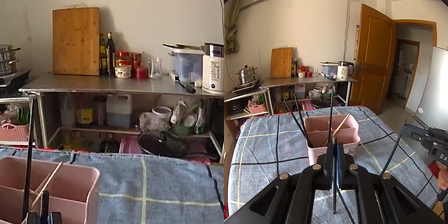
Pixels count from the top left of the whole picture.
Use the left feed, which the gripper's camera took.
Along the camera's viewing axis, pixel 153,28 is 1.53m out.
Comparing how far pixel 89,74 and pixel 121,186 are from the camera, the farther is pixel 89,74.
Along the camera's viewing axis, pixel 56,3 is 1.53m out.
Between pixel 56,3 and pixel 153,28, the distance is 0.64m.
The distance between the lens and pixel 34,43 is 1.63m.
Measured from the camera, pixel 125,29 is 1.55m away.
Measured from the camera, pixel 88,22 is 1.51m away.
